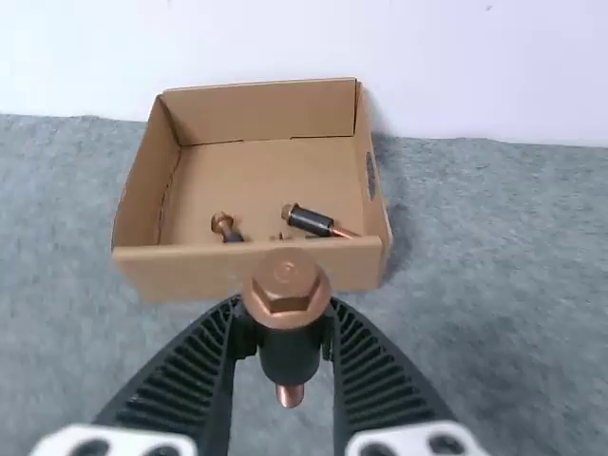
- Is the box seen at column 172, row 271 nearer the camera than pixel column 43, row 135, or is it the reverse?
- Pretty sure it's the box seen at column 172, row 271.
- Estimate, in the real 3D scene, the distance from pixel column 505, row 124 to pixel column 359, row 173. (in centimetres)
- That's roughly 15.8 centimetres.
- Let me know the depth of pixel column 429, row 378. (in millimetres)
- It's 297 millimetres away.
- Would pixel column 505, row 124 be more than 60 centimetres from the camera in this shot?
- no
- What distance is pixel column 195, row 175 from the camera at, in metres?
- Depth: 0.422 metres.
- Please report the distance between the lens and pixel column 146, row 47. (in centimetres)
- It's about 41.5 centimetres away.
